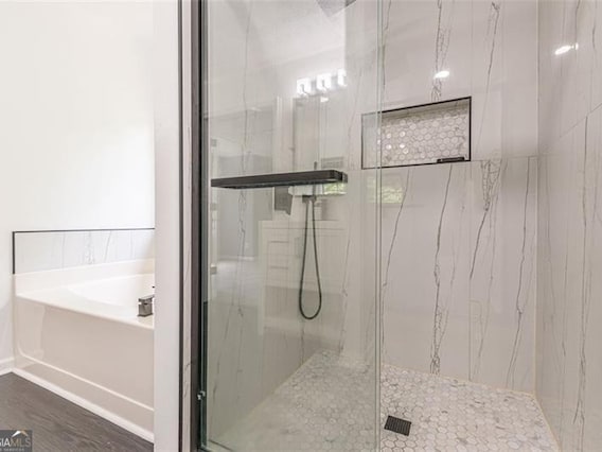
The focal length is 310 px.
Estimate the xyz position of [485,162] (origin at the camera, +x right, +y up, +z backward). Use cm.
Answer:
(113, 39, -187)

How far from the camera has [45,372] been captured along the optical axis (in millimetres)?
2113

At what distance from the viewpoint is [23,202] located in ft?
8.08

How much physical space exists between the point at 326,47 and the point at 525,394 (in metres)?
2.16

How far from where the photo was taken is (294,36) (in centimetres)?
139

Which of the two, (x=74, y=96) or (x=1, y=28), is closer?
(x=1, y=28)

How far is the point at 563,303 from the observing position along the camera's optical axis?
1277mm

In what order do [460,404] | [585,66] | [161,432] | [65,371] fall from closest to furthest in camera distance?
[585,66]
[161,432]
[460,404]
[65,371]

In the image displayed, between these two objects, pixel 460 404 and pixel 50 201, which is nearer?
pixel 460 404

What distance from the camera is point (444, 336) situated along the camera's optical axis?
199cm

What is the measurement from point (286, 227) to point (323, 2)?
0.99 metres

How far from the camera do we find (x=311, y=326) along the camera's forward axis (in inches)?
54.5

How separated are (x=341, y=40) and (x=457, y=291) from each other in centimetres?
159

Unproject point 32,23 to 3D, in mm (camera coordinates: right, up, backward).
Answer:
(-2134, 1604, -2484)

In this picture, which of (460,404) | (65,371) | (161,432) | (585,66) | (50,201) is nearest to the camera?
(585,66)

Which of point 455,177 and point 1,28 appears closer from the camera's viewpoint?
point 455,177

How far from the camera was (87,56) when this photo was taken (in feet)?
9.31

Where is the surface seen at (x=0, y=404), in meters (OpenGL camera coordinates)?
(-1.79, -1.07, -1.87)

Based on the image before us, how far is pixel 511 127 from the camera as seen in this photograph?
181 centimetres

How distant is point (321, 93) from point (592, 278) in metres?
1.17

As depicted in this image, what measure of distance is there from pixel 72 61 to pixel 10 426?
2.77m

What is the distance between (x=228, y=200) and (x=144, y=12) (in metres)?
2.63

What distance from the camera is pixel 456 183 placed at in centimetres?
195
